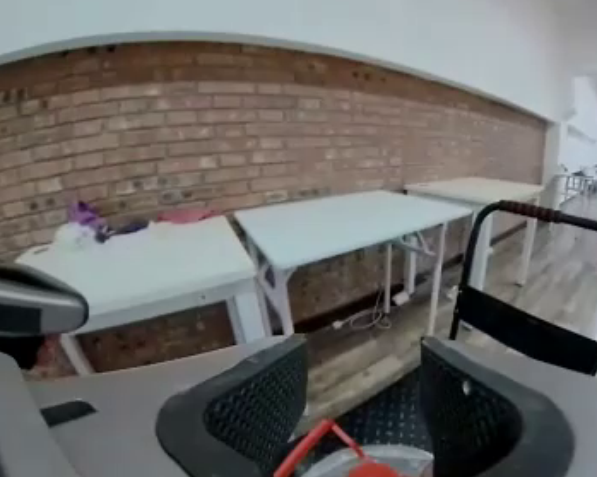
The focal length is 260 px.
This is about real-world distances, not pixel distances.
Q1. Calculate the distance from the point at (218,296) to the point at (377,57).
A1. ~118.8 cm

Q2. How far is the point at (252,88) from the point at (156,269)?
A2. ~80.5 cm

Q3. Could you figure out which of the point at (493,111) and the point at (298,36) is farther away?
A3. The point at (493,111)

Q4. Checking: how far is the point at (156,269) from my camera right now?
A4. ~60.1 cm

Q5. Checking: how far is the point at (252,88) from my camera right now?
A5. ~99.6 cm

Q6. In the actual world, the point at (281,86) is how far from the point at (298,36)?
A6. ~22.4 cm

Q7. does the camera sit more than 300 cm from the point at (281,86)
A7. No

